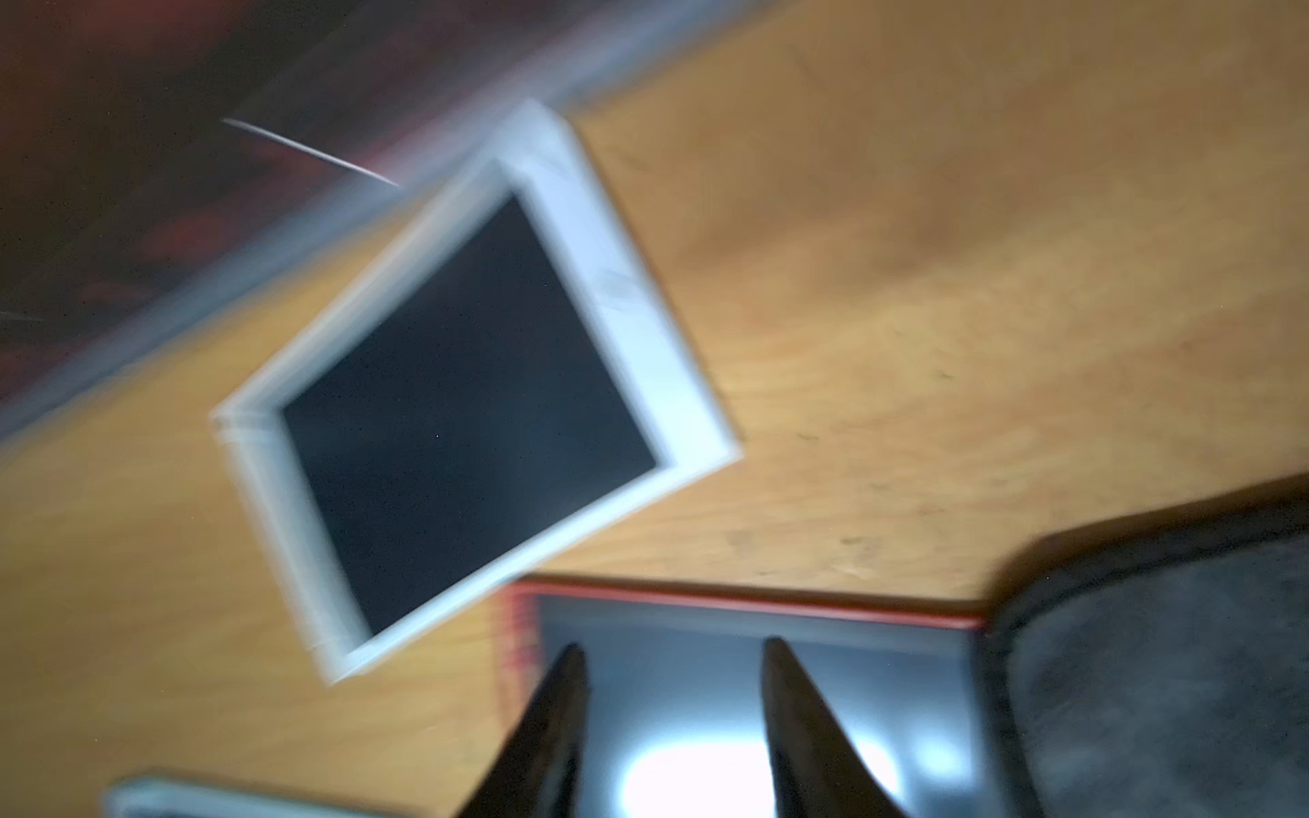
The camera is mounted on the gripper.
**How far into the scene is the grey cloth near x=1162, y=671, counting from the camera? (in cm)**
It's roughly 13 centimeters from the lens.

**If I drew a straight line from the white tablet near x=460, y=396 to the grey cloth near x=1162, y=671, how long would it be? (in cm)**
26 centimeters

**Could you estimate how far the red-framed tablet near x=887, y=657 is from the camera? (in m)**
That's 0.17 meters.

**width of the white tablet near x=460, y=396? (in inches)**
6 inches

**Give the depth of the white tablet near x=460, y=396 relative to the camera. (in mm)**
Estimated at 218 millimeters.

